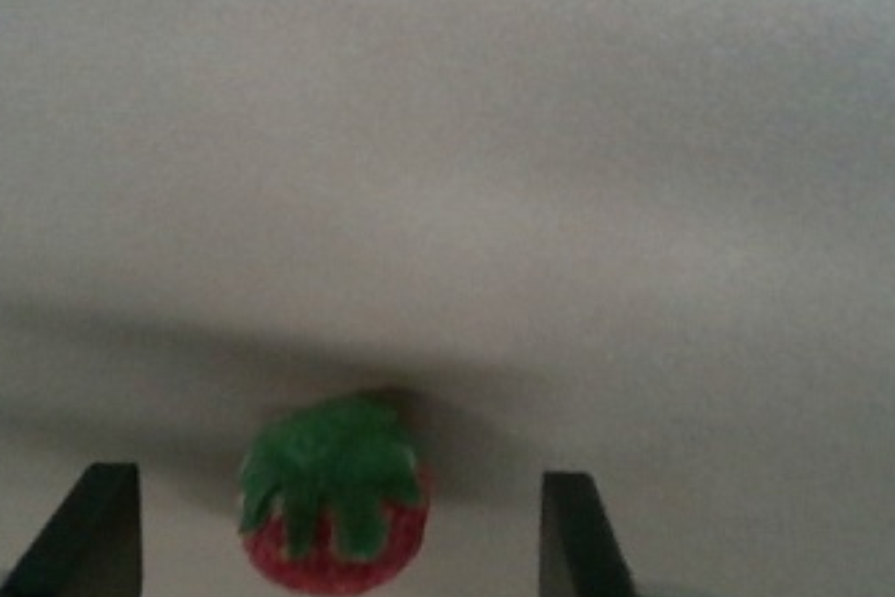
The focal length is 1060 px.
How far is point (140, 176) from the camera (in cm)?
17.1
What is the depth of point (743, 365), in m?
0.175
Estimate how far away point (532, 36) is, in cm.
16.3
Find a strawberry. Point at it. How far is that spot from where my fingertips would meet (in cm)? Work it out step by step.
Where the fingertips would meet: pixel (338, 558), depth ≈ 16.4 cm
Strawberry: pixel (332, 480), depth ≈ 16.6 cm
Forward = object depth − fingertip depth = 16.6 − 16.4 = 0.2 cm
Right of the fingertips ≈ -0.1 cm
Down from the fingertips ≈ -1.1 cm
Distance = √(forward² + right² + down²) = √(0.2² + (-0.1)² + (-1.1)²) = 1.1 cm
